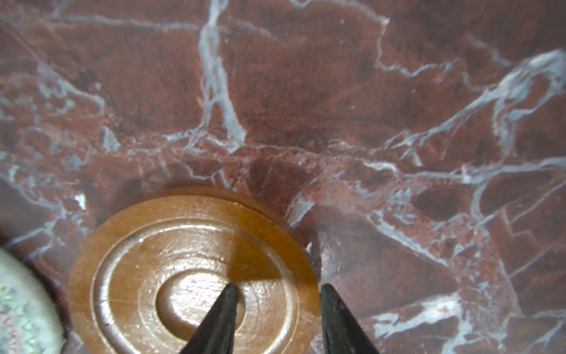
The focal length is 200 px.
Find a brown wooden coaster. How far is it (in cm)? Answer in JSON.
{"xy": [158, 262], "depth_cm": 8.4}
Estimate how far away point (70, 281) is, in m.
0.08
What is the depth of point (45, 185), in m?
0.08
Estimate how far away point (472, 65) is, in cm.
7.9
